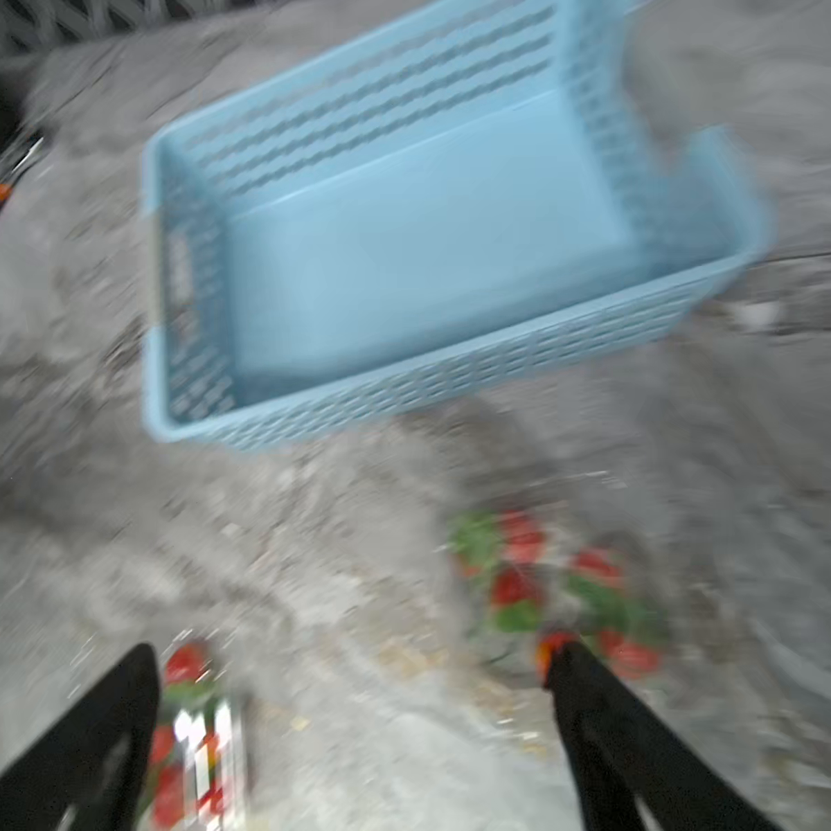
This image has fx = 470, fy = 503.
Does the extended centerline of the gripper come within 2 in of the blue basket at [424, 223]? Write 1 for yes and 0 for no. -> 0
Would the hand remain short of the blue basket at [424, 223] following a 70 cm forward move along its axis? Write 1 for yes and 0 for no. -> 0
